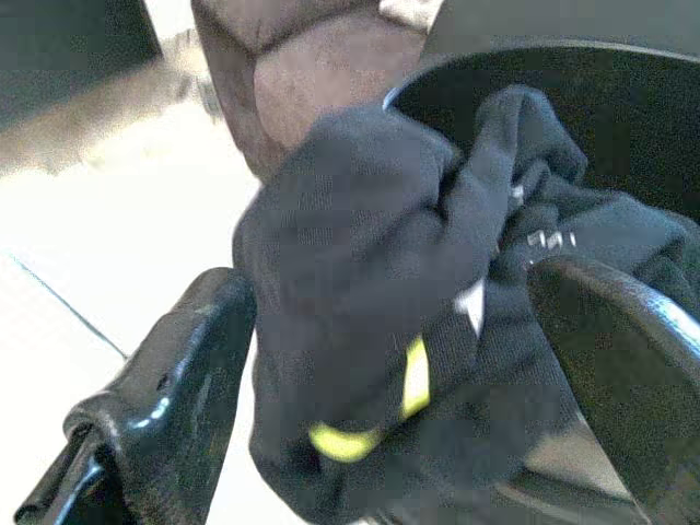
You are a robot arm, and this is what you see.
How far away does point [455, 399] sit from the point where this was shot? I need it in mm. 150 millimetres
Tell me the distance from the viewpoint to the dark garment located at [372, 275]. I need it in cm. 15.3 centimetres
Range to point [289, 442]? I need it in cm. 18.2 centimetres
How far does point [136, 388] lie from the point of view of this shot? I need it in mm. 62 millimetres
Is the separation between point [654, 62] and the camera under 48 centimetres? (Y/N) Y
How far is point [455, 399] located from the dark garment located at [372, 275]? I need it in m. 0.051 metres
